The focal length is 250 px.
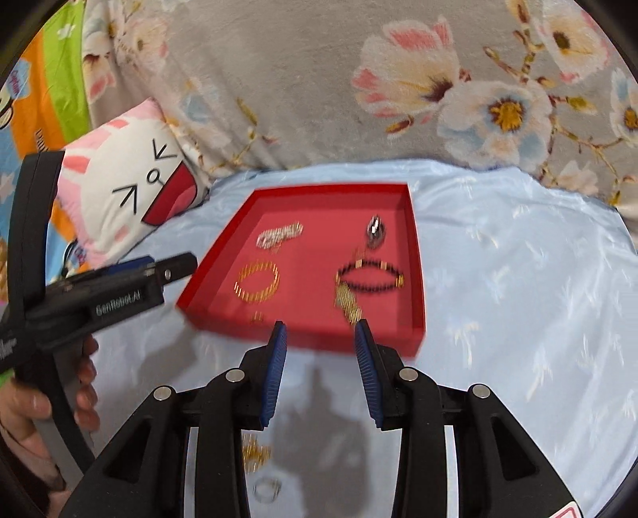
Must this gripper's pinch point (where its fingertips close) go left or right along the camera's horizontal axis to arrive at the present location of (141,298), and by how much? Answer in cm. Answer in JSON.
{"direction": "left", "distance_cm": 9.7}

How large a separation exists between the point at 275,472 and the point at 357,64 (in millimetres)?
512

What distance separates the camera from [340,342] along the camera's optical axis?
0.197 m

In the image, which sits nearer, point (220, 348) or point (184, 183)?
point (220, 348)

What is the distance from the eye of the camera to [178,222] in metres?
0.451

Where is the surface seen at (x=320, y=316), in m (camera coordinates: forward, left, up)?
(0.253, 0.000, -0.051)

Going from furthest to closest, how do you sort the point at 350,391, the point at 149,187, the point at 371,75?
the point at 149,187 → the point at 371,75 → the point at 350,391

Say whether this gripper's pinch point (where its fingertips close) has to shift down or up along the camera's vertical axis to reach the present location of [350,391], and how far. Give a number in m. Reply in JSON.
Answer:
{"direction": "down", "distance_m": 0.069}

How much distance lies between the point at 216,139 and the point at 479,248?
56.4 cm

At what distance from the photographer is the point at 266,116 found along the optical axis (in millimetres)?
410

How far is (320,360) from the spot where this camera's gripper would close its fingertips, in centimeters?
10.1

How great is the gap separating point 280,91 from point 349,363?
442 millimetres

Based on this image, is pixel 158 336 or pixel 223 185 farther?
pixel 223 185

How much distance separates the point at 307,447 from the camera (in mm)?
160

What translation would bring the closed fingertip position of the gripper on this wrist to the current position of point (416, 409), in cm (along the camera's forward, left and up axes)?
(-7.0, -2.7, -0.4)

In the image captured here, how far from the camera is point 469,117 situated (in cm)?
29.5

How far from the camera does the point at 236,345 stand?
0.240 metres

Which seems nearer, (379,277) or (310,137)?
(379,277)

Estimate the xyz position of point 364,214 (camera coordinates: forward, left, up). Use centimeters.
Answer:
(36.4, -6.6, 8.1)

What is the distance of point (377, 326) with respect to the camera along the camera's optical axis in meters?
0.233

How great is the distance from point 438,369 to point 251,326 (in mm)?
172

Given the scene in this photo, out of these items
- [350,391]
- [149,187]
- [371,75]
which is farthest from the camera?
[149,187]

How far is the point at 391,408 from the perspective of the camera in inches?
2.54

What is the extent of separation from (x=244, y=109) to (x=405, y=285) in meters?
0.439

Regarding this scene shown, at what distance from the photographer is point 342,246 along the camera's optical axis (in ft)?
1.059

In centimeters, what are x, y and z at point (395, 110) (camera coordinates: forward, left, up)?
(34.0, -12.6, 26.4)

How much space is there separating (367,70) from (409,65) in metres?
0.069
